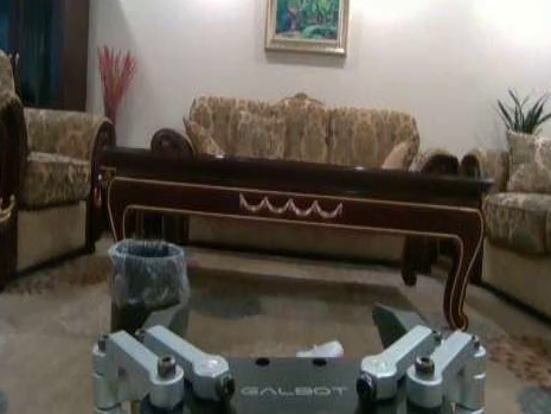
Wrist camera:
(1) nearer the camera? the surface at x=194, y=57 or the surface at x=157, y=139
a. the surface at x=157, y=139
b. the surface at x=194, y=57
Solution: a
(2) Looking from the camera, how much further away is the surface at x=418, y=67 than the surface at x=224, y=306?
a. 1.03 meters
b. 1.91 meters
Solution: b
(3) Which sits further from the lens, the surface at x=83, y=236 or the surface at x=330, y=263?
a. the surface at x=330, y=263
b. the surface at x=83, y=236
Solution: a
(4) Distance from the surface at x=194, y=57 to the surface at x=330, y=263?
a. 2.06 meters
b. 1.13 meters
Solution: a
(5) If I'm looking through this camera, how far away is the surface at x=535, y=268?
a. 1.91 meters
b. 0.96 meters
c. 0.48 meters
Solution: a
